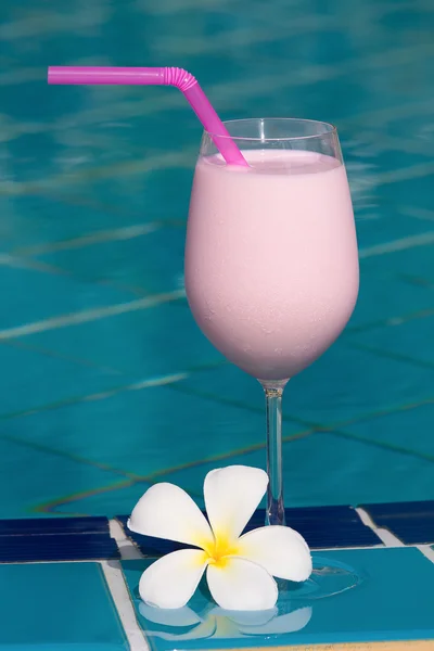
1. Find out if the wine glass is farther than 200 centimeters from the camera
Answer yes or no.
no
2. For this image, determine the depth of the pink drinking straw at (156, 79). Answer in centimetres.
72 centimeters
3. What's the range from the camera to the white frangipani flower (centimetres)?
74 centimeters
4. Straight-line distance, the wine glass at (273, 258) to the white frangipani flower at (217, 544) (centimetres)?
14 centimeters
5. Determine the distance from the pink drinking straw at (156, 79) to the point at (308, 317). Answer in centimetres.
13 centimeters
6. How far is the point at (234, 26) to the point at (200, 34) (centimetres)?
2 centimeters
